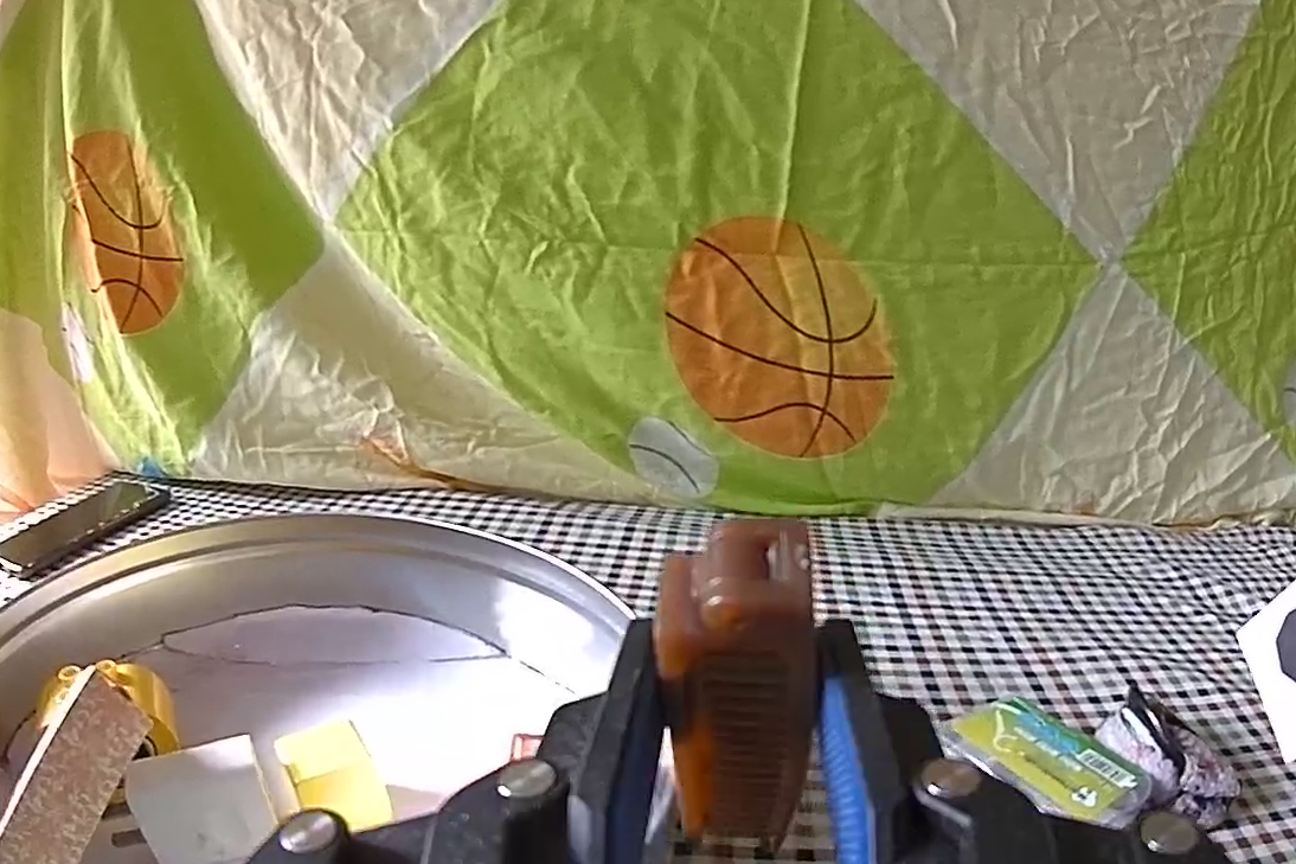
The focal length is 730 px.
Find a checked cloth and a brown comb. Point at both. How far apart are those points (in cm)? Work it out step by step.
Checked cloth: pixel (998, 597), depth ~ 42.0 cm
Brown comb: pixel (737, 692), depth ~ 10.6 cm
Difference across the image ~ 16.7 cm
Depth difference = 42.0 - 10.6 = 31.4 cm
Total distance = sqrt(difference across the image**2 + depth difference**2) = sqrt(16.7**2 + 31.4**2) = 35.6 cm
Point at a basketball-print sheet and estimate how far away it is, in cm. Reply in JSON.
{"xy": [761, 123], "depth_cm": 42.2}
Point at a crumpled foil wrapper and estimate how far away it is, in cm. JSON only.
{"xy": [1175, 746], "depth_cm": 22.5}
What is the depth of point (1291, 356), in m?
0.498
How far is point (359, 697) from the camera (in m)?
0.263
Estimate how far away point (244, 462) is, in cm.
45.4
